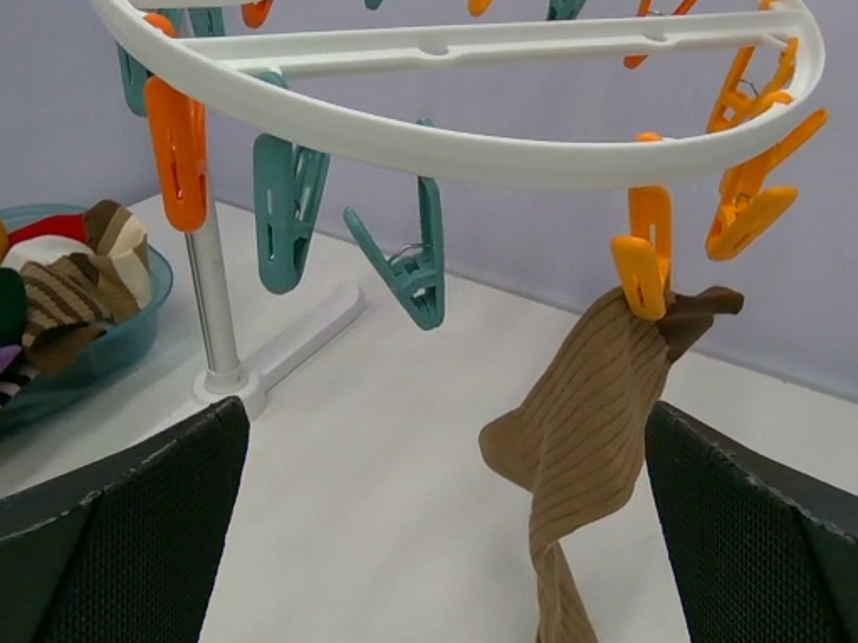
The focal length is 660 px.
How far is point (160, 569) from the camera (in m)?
0.11
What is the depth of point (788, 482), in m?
0.10
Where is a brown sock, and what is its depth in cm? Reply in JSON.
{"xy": [571, 445], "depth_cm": 29.3}
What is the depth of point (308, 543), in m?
0.46
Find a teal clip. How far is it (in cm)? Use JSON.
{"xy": [287, 172], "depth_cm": 22.9}
